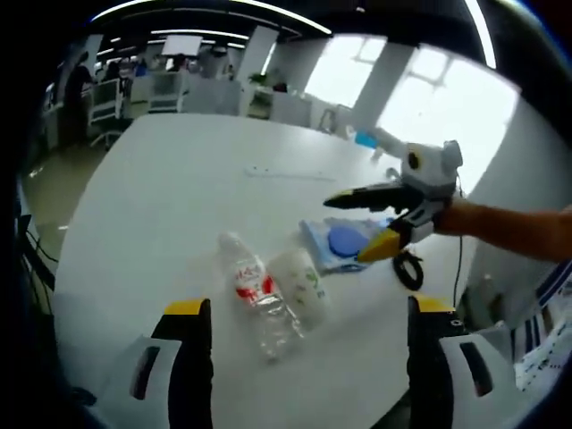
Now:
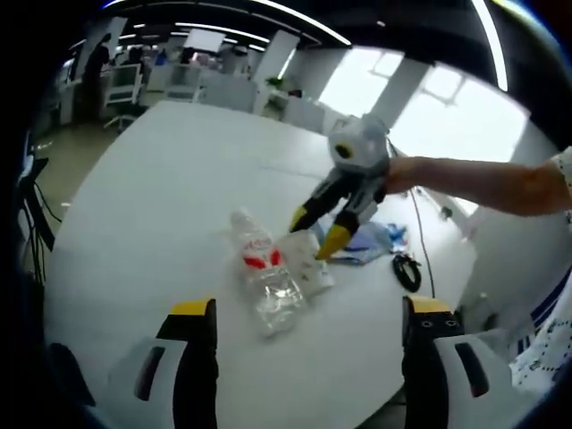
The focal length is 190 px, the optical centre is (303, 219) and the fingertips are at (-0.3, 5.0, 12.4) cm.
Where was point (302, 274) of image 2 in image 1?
[297, 298]
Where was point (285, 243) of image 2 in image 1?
[277, 267]
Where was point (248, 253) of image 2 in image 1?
[239, 283]
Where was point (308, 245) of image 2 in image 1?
[301, 266]
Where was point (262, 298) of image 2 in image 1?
[259, 326]
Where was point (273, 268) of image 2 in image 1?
[267, 296]
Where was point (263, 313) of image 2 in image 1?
[261, 338]
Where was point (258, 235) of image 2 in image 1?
[248, 263]
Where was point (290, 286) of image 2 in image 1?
[285, 312]
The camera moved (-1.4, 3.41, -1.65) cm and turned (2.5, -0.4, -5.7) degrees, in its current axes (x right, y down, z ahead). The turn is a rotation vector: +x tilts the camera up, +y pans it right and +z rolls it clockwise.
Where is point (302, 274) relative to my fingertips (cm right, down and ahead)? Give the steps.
Same point in image 1: (297, 298)
Lens distortion: too large to triangulate
Estimated depth ≈ 22.8 cm
Right of the camera ≈ -0.2 cm
Down from the camera ≈ 6.8 cm
From the fingertips = (right, down, depth) - fingertips = (-0.2, 6.8, 22.8) - (-0.3, 5.0, 12.4) = (0.1, 1.8, 10.4) cm
Between the fingers? no
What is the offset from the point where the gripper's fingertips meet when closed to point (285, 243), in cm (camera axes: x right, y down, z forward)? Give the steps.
Same point in image 1: (277, 267)
Lens distortion: small
Without the rotation = (277, 267) rotated by (-2.5, 0.4, 5.7) degrees = (273, 273)
Parallax in y = 273 - 243 = 30 px
Pixels from centre = 273 - 219 = 54 px
Depth = (focal length * move down - pixels from centre * move ahead) / parallax = (190 * 3.41 - 54 * (-1.65)) / 30 = (647.9 - (-89.1)) / 30 = 737 / 30 = 24.6 cm
Right of the camera = (x - centre x) * depth / focal length = (285 - 303) * 24.6 / 190 = -2.3 cm
Down from the camera = (y - centre y) * depth / focal length = (243 - 219) * 24.6 / 190 = 3.1 cm
From the fingertips = (right, down, depth) - fingertips = (-2.3, 3.1, 24.6) - (-0.3, 5.0, 12.4) = (-2.0, -1.9, 12.2) cm
Between the fingers? no
